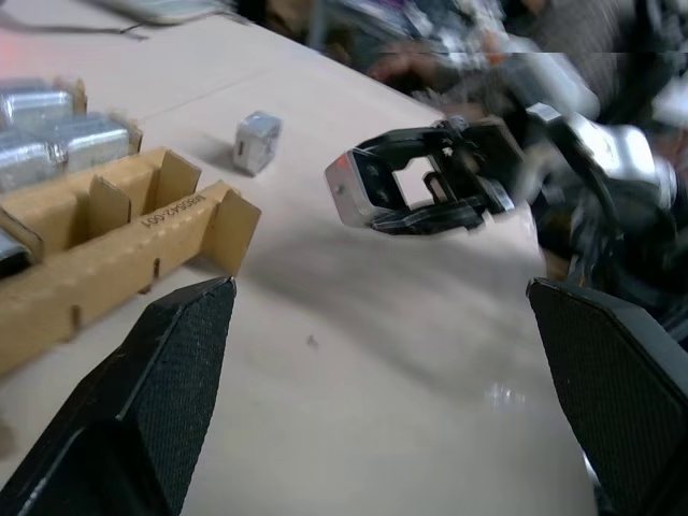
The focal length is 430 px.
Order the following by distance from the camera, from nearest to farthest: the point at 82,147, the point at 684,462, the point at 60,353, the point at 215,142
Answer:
the point at 684,462, the point at 60,353, the point at 82,147, the point at 215,142

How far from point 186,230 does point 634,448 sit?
20.7cm

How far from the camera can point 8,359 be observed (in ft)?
0.504

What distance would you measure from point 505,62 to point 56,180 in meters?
0.277

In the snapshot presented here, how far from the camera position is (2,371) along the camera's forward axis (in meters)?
0.154

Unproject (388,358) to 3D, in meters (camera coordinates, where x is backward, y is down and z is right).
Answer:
(-0.249, 0.058, 0.026)

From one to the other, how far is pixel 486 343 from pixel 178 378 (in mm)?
262

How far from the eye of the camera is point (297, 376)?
21.5 cm

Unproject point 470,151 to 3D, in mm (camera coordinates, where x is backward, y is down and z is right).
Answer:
(-266, -69, 80)

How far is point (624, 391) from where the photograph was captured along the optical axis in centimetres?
6.8

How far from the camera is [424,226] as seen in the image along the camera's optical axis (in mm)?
235

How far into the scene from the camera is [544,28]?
897 millimetres

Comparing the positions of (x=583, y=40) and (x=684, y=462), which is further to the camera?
(x=583, y=40)

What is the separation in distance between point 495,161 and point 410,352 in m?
0.128

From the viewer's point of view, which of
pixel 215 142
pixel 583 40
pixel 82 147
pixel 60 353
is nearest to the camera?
pixel 60 353

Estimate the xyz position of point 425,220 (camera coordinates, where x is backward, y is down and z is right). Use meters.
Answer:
(-0.235, -0.022, 0.045)

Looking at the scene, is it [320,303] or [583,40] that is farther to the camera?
[583,40]

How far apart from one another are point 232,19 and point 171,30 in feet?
0.564

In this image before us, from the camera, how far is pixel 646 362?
0.064 meters

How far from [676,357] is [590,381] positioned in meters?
0.016

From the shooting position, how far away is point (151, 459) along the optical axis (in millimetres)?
60

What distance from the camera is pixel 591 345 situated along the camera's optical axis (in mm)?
78

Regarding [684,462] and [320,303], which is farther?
[320,303]
